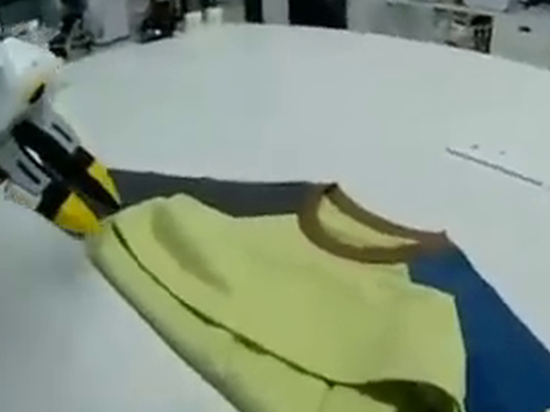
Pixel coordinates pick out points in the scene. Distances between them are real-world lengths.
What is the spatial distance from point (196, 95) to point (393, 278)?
58.0cm

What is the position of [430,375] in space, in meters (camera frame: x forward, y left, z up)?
(0.178, -0.072, -0.082)

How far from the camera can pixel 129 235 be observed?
36.3cm

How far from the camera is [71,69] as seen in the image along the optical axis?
4.488 ft

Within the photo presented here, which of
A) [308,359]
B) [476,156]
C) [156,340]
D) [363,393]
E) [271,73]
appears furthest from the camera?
[271,73]

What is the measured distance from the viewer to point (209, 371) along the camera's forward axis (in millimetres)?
244

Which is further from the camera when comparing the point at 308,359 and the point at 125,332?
the point at 125,332

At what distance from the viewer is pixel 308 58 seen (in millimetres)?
928

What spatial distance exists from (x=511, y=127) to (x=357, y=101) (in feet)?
0.787

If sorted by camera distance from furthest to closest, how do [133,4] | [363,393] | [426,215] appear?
[133,4]
[426,215]
[363,393]

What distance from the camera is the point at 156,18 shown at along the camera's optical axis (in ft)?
18.814

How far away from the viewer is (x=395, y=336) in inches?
8.66

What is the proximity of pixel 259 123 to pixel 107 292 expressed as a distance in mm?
344

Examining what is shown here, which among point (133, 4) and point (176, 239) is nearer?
point (176, 239)

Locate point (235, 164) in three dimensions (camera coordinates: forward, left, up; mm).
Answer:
(489, 47, 48)

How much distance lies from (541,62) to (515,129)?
5.953ft

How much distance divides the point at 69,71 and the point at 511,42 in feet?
6.953

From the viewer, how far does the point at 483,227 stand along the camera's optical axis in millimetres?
332

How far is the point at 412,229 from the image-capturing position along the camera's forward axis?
0.335 m

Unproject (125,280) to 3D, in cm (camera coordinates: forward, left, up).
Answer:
(33.0, 12.7, -5.8)

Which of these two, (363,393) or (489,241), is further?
(489,241)

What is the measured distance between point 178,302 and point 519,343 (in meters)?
0.240

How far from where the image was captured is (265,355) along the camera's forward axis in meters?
0.248
